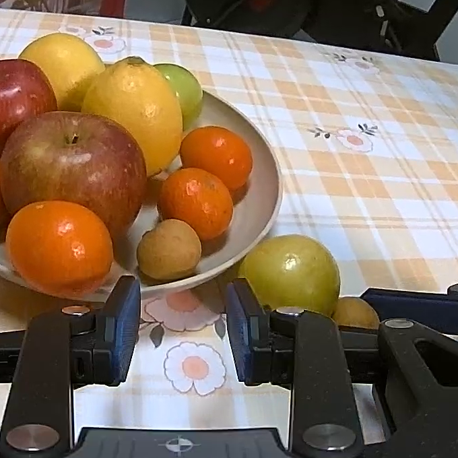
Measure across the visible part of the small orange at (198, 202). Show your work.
Actual span: about 3.8 cm
Endpoints: (164, 182), (230, 221)
Apparent span = sqrt((230 - 164)^2 + (221 - 182)^2) = 77 px
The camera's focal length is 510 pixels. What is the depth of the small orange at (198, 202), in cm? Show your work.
Distance from the camera = focal length * actual span / apparent span = 510 * 3.8 / 77 = 25.2 cm
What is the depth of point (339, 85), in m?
0.450
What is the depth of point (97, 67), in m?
0.298
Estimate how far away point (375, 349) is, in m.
0.094
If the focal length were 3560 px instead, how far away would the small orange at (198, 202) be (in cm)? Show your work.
Distance from the camera = focal length * actual span / apparent span = 3560 * 3.8 / 77 = 175.7 cm
